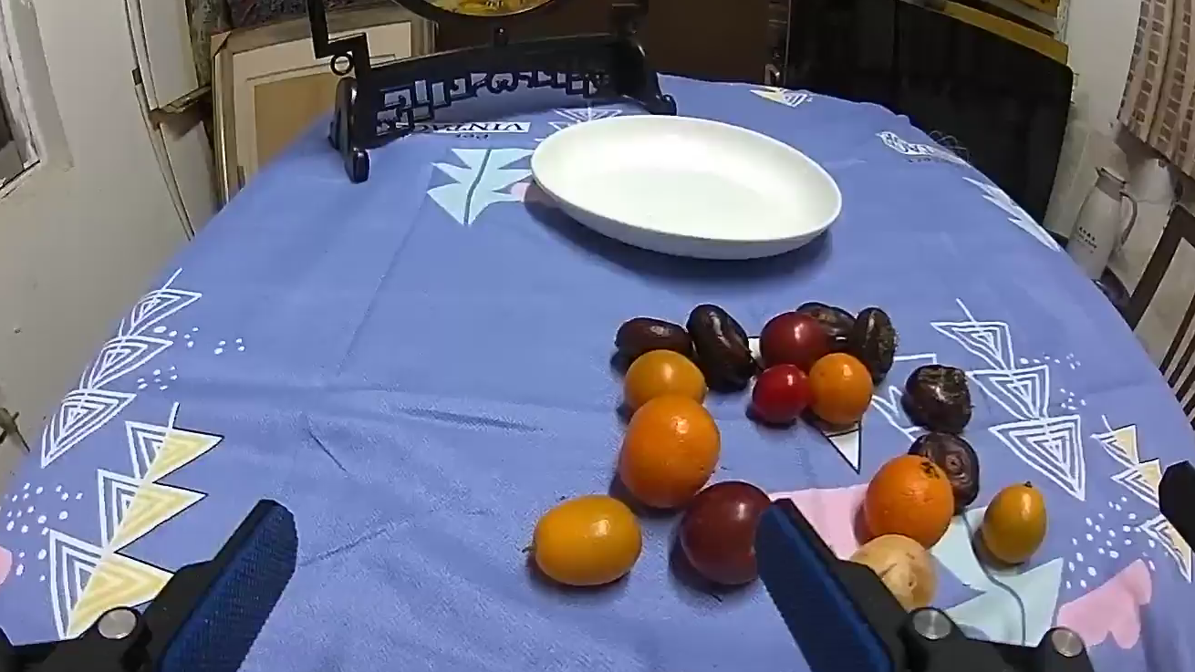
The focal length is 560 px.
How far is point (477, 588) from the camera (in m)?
0.207
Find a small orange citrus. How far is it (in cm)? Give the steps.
Location: (670, 443)
Edge pixels: (654, 507), (686, 397)
Size in pixels = √((686 - 654)² + (507 - 397)²) = 115 px
True size ≈ 4.7 cm
Depth = focal length · true size / size in pixels = 560 · 4.7 / 115 = 22.9 cm
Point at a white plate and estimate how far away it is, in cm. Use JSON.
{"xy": [666, 184], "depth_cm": 46.9}
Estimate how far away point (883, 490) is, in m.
0.202
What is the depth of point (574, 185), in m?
0.454
